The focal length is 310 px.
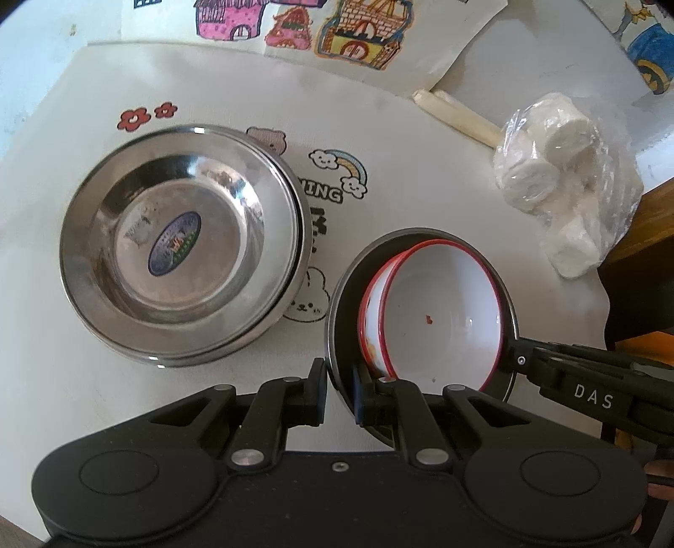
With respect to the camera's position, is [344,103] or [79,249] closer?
[79,249]

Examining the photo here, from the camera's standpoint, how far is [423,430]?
0.068m

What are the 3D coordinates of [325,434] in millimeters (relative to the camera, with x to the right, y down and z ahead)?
(-10, 98, 197)

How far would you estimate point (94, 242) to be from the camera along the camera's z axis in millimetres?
156

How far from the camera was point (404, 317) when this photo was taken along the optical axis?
0.171 m

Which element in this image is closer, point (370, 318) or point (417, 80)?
point (370, 318)

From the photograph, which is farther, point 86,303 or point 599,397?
point 86,303

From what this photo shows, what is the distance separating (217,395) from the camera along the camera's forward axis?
0.287 ft

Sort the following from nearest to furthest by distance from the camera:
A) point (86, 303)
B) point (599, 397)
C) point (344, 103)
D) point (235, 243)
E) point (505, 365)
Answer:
point (599, 397)
point (86, 303)
point (505, 365)
point (235, 243)
point (344, 103)

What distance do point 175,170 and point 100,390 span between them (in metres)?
0.160

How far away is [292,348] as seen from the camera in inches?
8.08

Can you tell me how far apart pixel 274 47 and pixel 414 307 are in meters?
0.309

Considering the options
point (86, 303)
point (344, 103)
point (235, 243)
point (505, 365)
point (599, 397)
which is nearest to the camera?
point (599, 397)

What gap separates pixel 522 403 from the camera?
259mm

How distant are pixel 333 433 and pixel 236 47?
1.265 ft

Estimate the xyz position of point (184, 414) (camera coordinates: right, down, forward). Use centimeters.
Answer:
(-4.5, 3.6, 7.7)

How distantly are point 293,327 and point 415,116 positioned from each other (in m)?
0.270

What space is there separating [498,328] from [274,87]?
0.943 ft

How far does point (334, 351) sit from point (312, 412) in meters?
0.050

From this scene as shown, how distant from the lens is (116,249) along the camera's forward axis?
168 millimetres

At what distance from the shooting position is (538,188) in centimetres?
28.8

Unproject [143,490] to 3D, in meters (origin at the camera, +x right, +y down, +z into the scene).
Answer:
(-0.038, 0.039, 0.042)

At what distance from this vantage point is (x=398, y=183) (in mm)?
273
